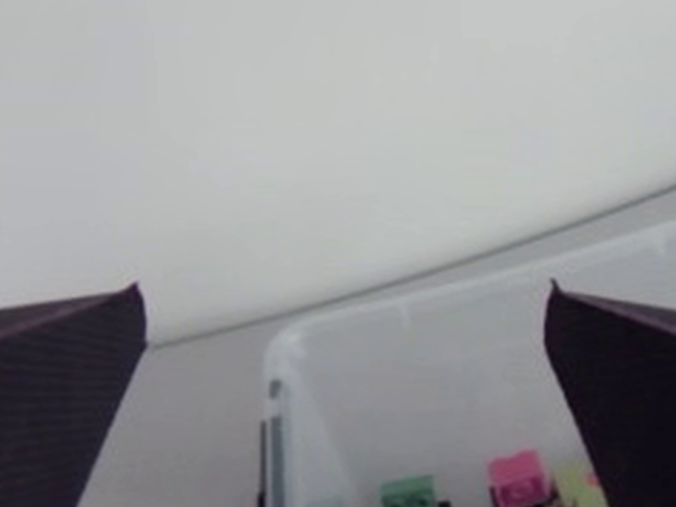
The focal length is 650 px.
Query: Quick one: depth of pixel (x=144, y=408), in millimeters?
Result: Depth: 546 mm.
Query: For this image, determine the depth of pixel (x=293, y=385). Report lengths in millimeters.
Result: I'd estimate 314 mm.
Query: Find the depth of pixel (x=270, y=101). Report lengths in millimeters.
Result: About 512 mm.
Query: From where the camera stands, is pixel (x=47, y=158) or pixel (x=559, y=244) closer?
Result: Should be pixel (x=47, y=158).
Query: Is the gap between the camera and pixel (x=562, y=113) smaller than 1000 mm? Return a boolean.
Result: True
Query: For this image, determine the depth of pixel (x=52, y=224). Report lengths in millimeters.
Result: 538 mm from the camera.
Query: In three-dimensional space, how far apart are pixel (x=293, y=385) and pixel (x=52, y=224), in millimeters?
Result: It's about 332 mm.
